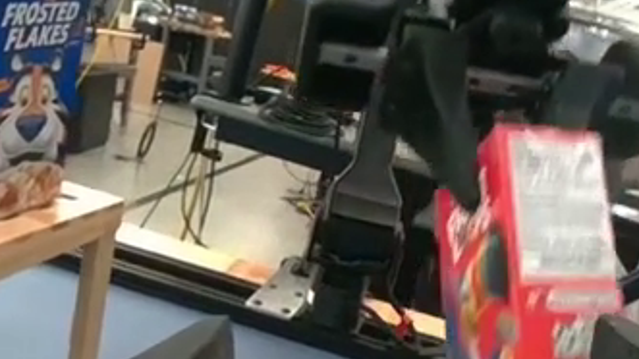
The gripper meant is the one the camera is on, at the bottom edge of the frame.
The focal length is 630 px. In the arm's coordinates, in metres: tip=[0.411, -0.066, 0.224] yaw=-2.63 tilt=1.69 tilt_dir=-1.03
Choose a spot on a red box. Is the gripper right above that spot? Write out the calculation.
Red box: at (531, 298)
Spot straight below the gripper: below the picture
Offset right in the picture ≈ 0.052 m
Offset up in the picture ≈ 0.096 m
Picture right, in the arm's axes = (cos(yaw), sin(yaw)) = (cos(-2.63), sin(-2.63)) = (-0.872, -0.490)
Picture up, in the arm's axes = (-sin(yaw), cos(yaw)) = (0.490, -0.872)
Move = offset right * picture right + offset up * picture up = 0.052 * (-0.872, -0.490) + 0.096 * (0.490, -0.872) = (0.002, -0.109) m
New position = tip + move = (0.411, -0.066) + (0.002, -0.109) = (0.413, -0.175) m
Length of the move = sqrt(0.002^2 + (-0.109)^2) = 0.109 m
Lined up (within 0.02 m)? 0.109 >= 0.02, so no
